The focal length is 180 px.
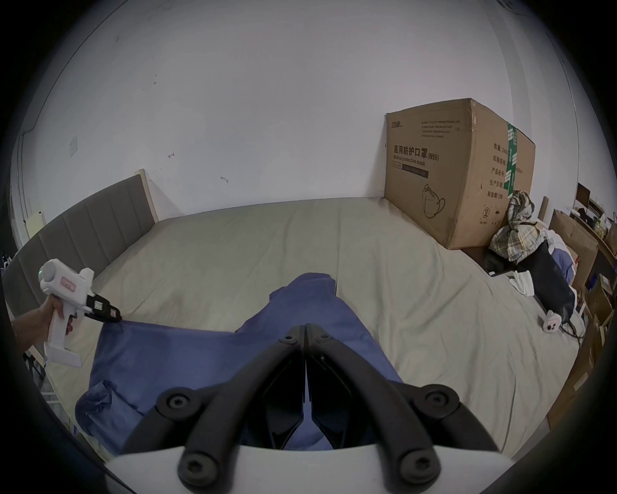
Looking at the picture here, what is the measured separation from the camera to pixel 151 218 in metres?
0.91

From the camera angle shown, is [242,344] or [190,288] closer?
[242,344]

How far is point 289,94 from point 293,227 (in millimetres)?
700

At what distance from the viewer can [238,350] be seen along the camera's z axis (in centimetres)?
26.0

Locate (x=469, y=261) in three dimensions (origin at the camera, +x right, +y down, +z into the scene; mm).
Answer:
(513, 46, 431)

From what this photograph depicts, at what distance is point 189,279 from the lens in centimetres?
44.0

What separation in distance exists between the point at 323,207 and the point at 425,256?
51.1 cm

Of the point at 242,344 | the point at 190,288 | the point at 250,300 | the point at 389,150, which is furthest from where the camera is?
the point at 389,150

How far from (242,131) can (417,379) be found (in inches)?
44.33

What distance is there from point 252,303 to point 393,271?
0.34 m

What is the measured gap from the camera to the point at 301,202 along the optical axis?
0.94m

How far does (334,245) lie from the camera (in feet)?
1.80

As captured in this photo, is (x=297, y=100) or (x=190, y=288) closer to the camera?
(x=190, y=288)

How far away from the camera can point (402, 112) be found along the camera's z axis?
62.7cm

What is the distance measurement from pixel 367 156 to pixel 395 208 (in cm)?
33.1

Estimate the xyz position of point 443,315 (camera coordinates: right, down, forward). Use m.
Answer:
(0.281, 0.140, 0.295)

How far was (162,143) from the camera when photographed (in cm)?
74.5

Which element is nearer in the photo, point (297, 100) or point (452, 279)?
point (452, 279)

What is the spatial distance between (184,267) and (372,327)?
545 millimetres

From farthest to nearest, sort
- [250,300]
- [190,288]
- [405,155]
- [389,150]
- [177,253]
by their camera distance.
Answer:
[389,150], [405,155], [177,253], [190,288], [250,300]

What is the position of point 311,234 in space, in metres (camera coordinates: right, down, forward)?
(0.011, -0.044, 0.618)

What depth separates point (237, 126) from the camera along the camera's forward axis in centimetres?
77.8

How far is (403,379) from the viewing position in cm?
20.7
